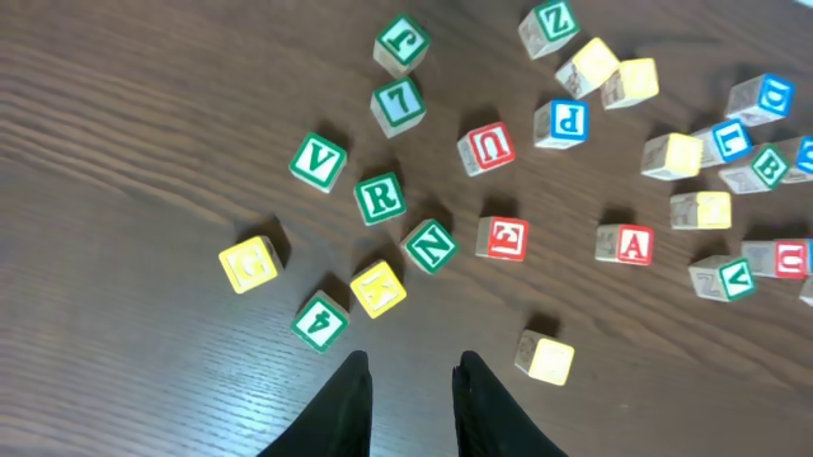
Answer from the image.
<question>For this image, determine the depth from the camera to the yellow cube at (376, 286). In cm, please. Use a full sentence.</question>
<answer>The estimated depth of the yellow cube at (376, 286) from the camera is 29.0 centimetres.</answer>
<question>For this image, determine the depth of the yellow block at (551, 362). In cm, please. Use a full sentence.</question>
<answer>The estimated depth of the yellow block at (551, 362) from the camera is 30.7 centimetres.</answer>
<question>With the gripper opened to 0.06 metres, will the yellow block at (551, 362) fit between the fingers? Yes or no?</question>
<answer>Yes.</answer>
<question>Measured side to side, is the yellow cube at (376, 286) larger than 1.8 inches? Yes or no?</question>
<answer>No.</answer>
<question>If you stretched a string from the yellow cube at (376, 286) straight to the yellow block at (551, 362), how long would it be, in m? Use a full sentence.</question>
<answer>The yellow cube at (376, 286) and the yellow block at (551, 362) sit about 0.143 metres from each other.</answer>
